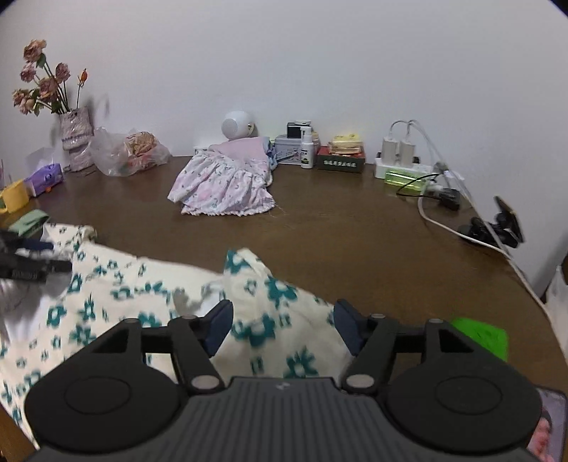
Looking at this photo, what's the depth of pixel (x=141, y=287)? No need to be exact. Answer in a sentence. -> From the lens, pixel (x=141, y=287) is about 24 centimeters away.
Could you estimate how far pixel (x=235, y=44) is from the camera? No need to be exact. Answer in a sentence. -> The range from the camera to pixel (x=235, y=44) is 53 centimeters.
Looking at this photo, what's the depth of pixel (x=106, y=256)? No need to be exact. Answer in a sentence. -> Pixel (x=106, y=256) has a depth from the camera of 27 centimeters.
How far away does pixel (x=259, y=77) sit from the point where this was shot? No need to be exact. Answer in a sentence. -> From the look of it, pixel (x=259, y=77) is 58 centimeters from the camera.
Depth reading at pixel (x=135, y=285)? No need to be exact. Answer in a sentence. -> The camera is separated from pixel (x=135, y=285) by 24 centimeters.
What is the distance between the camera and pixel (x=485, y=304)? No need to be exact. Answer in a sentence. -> The camera is separated from pixel (x=485, y=304) by 24 centimeters.
